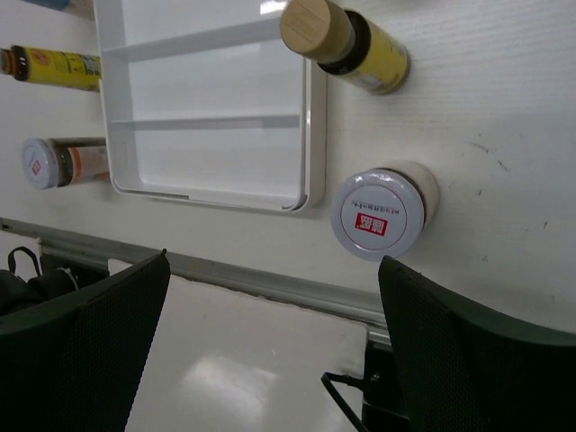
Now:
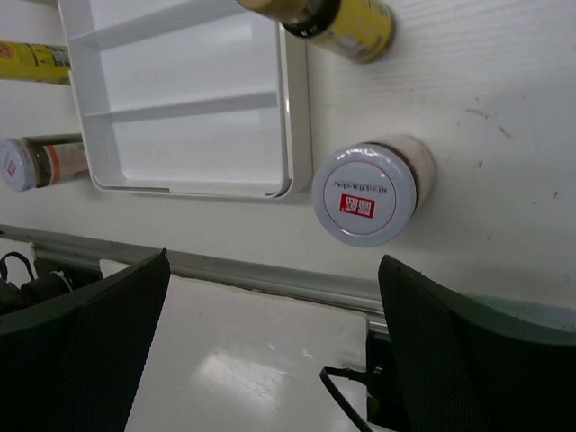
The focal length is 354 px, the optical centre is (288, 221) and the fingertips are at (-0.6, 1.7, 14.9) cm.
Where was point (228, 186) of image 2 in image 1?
[245, 197]
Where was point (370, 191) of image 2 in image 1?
[384, 211]
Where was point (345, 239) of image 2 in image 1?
[358, 254]
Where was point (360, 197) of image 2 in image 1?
[374, 217]
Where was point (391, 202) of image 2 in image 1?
[402, 222]
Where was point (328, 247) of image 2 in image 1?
[335, 260]
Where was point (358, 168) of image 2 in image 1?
[374, 191]
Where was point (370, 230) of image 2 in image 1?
[381, 247]
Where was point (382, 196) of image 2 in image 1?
[394, 217]
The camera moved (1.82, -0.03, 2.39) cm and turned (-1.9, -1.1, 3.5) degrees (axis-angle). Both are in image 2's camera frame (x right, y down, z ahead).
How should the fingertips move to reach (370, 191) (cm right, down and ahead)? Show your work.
Match in image 1: (384, 211)
Lens distortion: small
Without the rotation = (384, 211) rotated by (1.9, 1.1, -3.5) degrees = (390, 193)
Shift in x = 390 - 370 = 20 px
Pixels from centre = 390 - 288 = 102 px
Depth = (focal length * move right - pixels from centre * move ahead) / shift = (354 * 1.82 - 102 * 2.39) / 20 = (644.28 - 243.78) / 20 = 400.5 / 20 = 20.0 cm
Right of the camera = (x - centre x) * depth / focal length = (370 - 288) * 20.0 / 354 = 4.6 cm
Down from the camera = (y - centre y) * depth / focal length = (191 - 221) * 20.0 / 354 = -1.7 cm
Offset = (right, down, depth) - fingertips = (4.6, -1.7, 20.0) - (-0.6, 1.7, 14.9) = (5.2, -3.4, 5.1) cm
Between the fingers? no
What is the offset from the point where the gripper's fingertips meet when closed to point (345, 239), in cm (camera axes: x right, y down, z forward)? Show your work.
Match in image 1: (358, 254)
Lens distortion: small
Without the rotation = (358, 254) rotated by (1.9, 1.1, -3.5) degrees = (366, 238)
Shift in x = 366 - 345 = 21 px
Pixels from centre = 366 - 288 = 78 px
Depth = (focal length * move right - pixels from centre * move ahead) / shift = (354 * 1.82 - 78 * 2.39) / 21 = (644.28 - 186.42) / 21 = 457.86 / 21 = 21.8 cm
Right of the camera = (x - centre x) * depth / focal length = (345 - 288) * 21.8 / 354 = 3.5 cm
Down from the camera = (y - centre y) * depth / focal length = (239 - 221) * 21.8 / 354 = 1.1 cm
Offset = (right, down, depth) - fingertips = (3.5, 1.1, 21.8) - (-0.6, 1.7, 14.9) = (4.1, -0.6, 6.9) cm
Between the fingers? no
